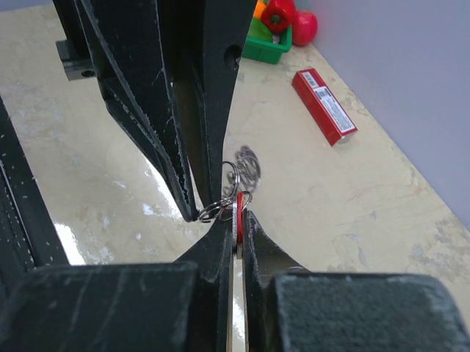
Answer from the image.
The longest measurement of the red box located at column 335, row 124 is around 0.191 meters.
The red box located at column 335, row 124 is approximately 0.063 meters in width.
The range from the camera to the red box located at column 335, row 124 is 0.610 meters.
